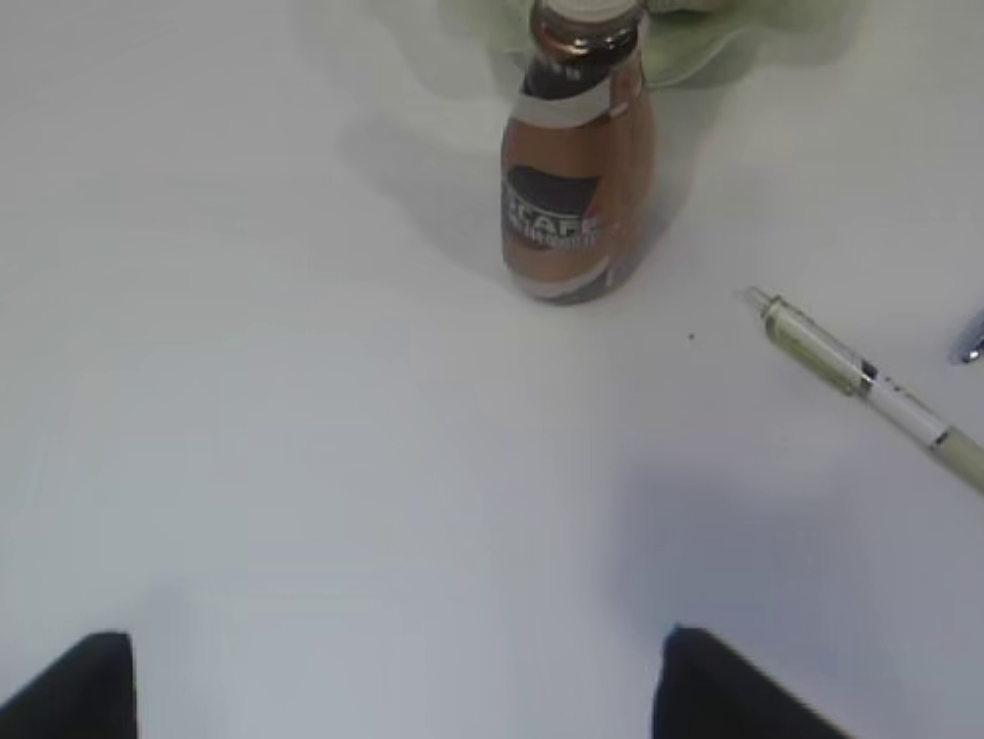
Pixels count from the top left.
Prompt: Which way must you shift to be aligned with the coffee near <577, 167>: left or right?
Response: right

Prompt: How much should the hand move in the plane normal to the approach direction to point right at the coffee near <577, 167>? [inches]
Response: right 2.7 inches; up 1.6 inches

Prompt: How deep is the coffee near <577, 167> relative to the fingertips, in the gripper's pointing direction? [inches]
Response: 10.3 inches

